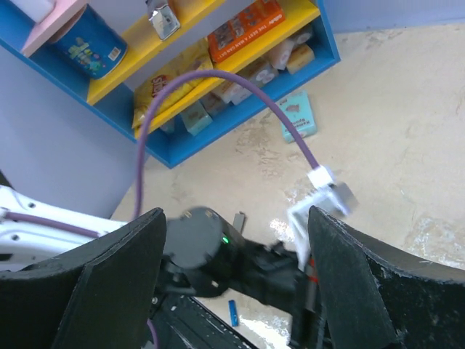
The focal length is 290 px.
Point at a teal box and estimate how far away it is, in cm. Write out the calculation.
Pixel: (196, 118)
Edges: (185, 125), (206, 111)
Apparent size = sqrt((206 - 185)^2 + (125 - 111)^2) = 25 px
Physical size ≈ 6.8 cm
Distance from the camera = focal length * physical size / apparent size = 290 * 6.8 / 25 = 78.9 cm
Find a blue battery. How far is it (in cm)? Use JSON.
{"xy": [233, 310], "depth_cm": 50.0}
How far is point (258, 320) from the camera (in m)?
0.477
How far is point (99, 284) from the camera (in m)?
0.078
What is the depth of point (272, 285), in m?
0.264
